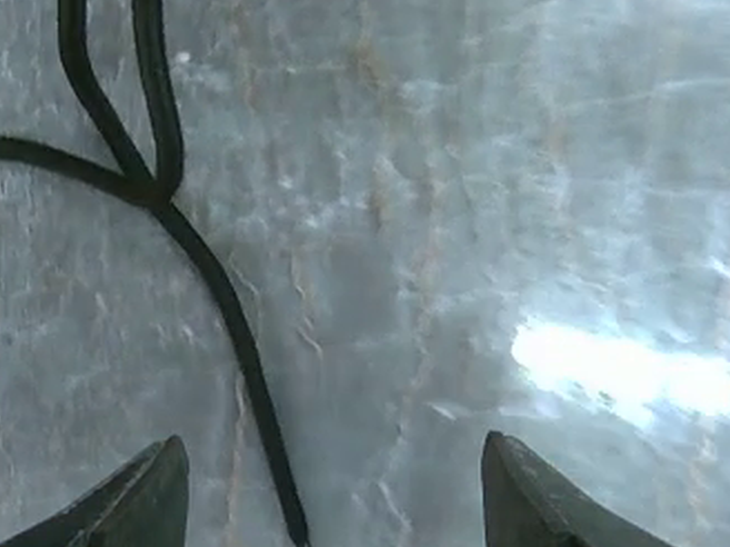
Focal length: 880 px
Operator: Estimate the camera's range to the spot at pixel (127, 419).
Robot: 0.169 metres.
Operator: For this image, determine the depth of the spot at pixel (684, 510).
Robot: 0.172 metres.
Operator: Estimate the camera's range to the spot at pixel (163, 134).
Robot: 0.158 metres.
Operator: From the viewpoint of this shot, is the spot at pixel (319, 81) under 0.33 metres away? Reply YES or NO.
Robot: YES.
Operator: Can you estimate how far the spot at pixel (566, 147) is from the spot at pixel (163, 134)?
Robot: 0.072 metres.
Operator: Determine whether the spot at pixel (176, 303) is positioned at a distance of less than 0.3 metres from the camera. Reply YES or NO.
Robot: YES.
